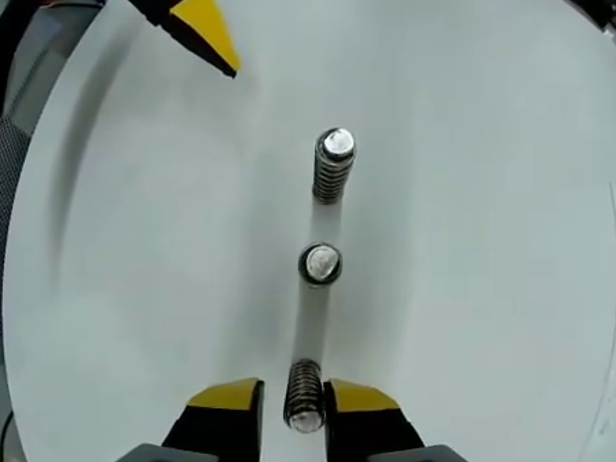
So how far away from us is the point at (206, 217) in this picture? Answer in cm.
15.4 centimetres
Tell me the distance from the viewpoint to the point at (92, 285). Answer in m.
0.145 metres
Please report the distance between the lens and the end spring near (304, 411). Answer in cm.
8.8 centimetres
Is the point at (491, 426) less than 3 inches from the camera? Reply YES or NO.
NO
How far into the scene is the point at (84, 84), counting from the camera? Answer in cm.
17.5 centimetres
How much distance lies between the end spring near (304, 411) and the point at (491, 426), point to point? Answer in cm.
14.9 centimetres
